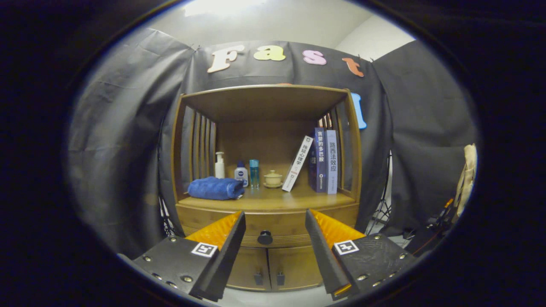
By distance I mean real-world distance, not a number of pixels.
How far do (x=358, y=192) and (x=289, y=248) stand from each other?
0.886 feet

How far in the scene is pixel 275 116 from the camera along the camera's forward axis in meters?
0.639

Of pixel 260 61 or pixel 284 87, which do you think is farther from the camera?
pixel 260 61

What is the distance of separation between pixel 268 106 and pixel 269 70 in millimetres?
517

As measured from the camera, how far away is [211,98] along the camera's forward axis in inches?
15.71

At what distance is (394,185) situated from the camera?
0.799 metres

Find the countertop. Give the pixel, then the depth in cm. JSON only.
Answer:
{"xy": [273, 199], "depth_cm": 41.6}

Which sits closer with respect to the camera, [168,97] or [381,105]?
[168,97]

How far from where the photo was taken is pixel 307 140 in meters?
0.533

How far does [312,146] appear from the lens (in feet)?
1.791

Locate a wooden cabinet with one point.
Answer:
[266,170]

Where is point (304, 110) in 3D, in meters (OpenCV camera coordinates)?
(0.122, -0.241, 0.561)

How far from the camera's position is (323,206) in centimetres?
33.9

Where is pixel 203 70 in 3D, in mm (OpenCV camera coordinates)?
(-541, -757, 724)

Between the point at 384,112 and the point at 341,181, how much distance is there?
3.077 ft

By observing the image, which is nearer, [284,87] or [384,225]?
[284,87]

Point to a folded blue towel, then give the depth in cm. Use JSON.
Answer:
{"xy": [216, 188], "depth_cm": 39.2}

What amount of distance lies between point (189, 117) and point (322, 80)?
0.932 m

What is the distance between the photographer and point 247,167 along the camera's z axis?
2.249ft

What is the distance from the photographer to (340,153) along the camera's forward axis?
0.455 m
